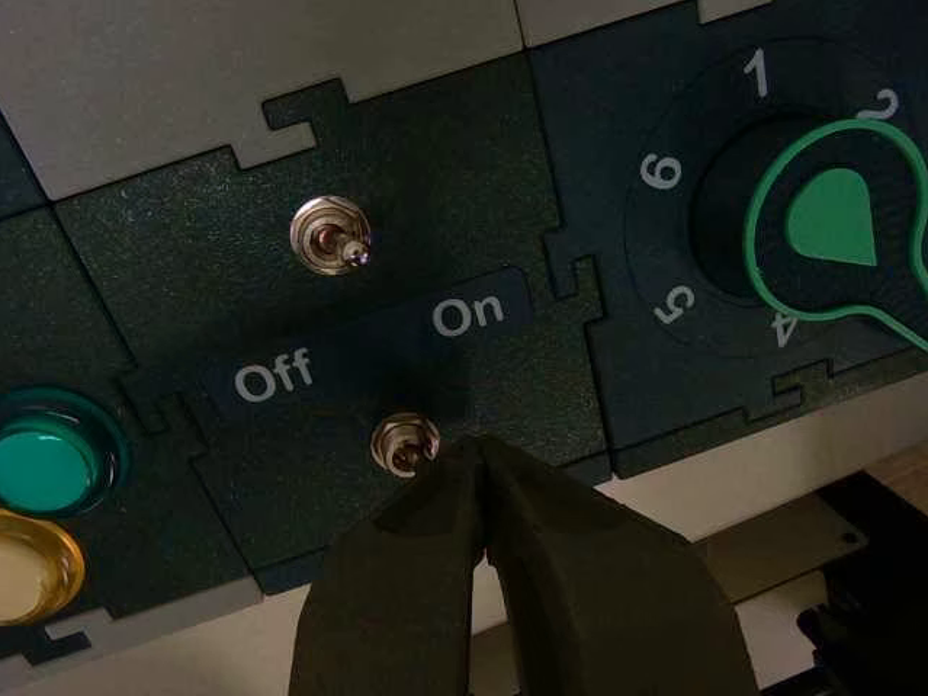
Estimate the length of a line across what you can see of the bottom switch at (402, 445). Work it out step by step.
True span ≈ 1.6 cm
Edge pixels: (384, 468), (426, 418)
Span in pixels = √((426 - 384)² + (468 - 418)²) = 65 px
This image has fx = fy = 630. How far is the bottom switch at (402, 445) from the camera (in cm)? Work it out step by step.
Distance from the camera = focal length × true span / span in pixels = 630 × 1.6 / 65 = 15.5 cm
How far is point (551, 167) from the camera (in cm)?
13.6
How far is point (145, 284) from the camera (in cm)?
13.2
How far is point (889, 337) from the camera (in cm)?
16.6
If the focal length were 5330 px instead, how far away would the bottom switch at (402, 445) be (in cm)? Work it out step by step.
Distance from the camera = focal length × true span / span in pixels = 5330 × 1.6 / 65 = 131.2 cm
